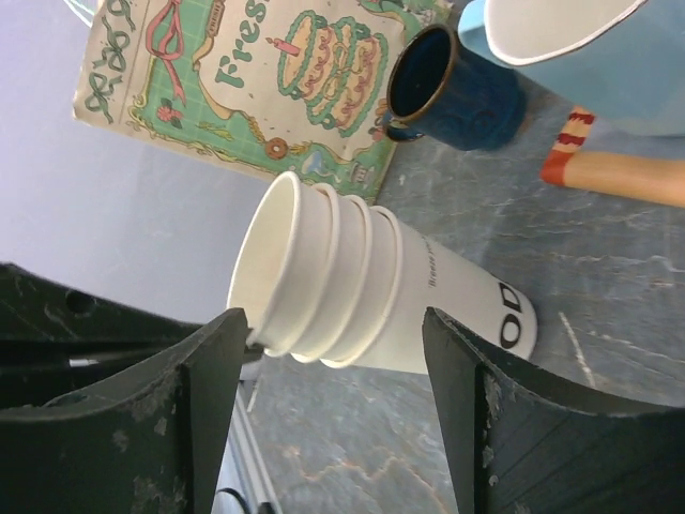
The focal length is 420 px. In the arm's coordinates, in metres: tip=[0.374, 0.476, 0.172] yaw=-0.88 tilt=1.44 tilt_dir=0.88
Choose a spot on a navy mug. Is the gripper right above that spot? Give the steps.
Navy mug: pixel (453, 96)
Going straight down, the gripper lands at: (572, 368)
Gap right in the picture ≈ 0.009 m (as if seen from straight overhead; perspective puts the point's pixel left of the landing spot)
Gap up in the picture ≈ 0.152 m
Picture right, in the arm's axes = (cos(yaw), sin(yaw)) = (cos(-0.88), sin(-0.88)) = (0.637, -0.771)
Picture up, in the arm's axes = (-sin(yaw), cos(yaw)) = (0.771, 0.637)
Move = gap right × picture right + gap up × picture up = 0.009 × (0.637, -0.771) + 0.152 × (0.771, 0.637) = (0.123, 0.090) m
Goal = tip + move = (0.374, 0.476) + (0.123, 0.090) = (0.497, 0.566) m
Length of the move = √(0.123² + 0.090²) = 0.152 m
Lined up (within 0.02 m)? 0.152 ≥ 0.02, so no
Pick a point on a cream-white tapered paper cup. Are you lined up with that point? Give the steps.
Cream-white tapered paper cup: pixel (439, 278)
Going straight down, the gripper lands at: (572, 368)
Gap right in the picture ≈ -0.011 m
Gap up in the picture ≈ 0.037 m
Picture right, in the arm's axes = (cos(yaw), sin(yaw)) = (cos(-0.88), sin(-0.88)) = (0.637, -0.771)
Picture up, in the arm's axes = (-sin(yaw), cos(yaw)) = (0.771, 0.637)
Move = gap right × picture right + gap up × picture up = -0.011 × (0.637, -0.771) + 0.037 × (0.771, 0.637) = (0.022, 0.032) m
Goal = tip + move = (0.374, 0.476) + (0.022, 0.032) = (0.396, 0.508) m
Length of the move = √(0.022² + 0.032²) = 0.039 m
Lined up (within 0.02 m)? 0.039 ≥ 0.02, so no
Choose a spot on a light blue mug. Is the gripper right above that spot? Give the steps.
Light blue mug: pixel (610, 56)
Going straight down, the gripper lands at: (572, 368)
Gap right in the picture ≈ 0.094 m
Gap up in the picture ≈ 0.071 m
Picture right, in the arm's axes = (cos(yaw), sin(yaw)) = (cos(-0.88), sin(-0.88)) = (0.637, -0.771)
Picture up, in the arm's axes = (-sin(yaw), cos(yaw)) = (0.771, 0.637)
Move = gap right × picture right + gap up × picture up = 0.094 × (0.637, -0.771) + 0.071 × (0.771, 0.637) = (0.115, -0.027) m
Goal = tip + move = (0.374, 0.476) + (0.115, -0.027) = (0.489, 0.449) m
Length of the move = √(0.115² + (-0.027)²) = 0.118 m
Lined up (within 0.02 m)? 0.118 ≥ 0.02, so no
